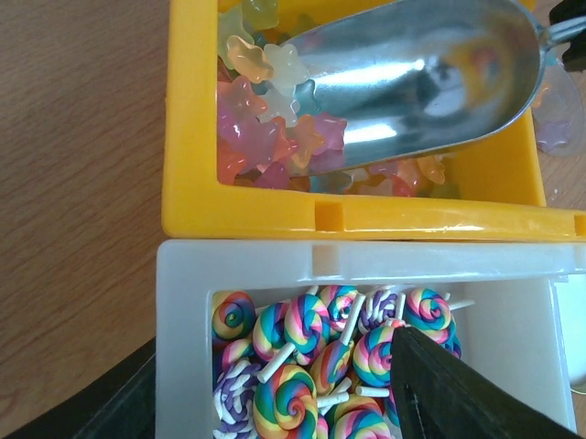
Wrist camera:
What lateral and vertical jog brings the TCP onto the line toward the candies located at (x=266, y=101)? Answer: 1.0 cm to the left and 5.5 cm up.
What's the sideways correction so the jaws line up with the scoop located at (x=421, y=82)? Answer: 5.0 cm to the right.
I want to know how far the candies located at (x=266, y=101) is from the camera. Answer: 13.6 cm.
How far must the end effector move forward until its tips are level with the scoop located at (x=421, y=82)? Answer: 7.5 cm.
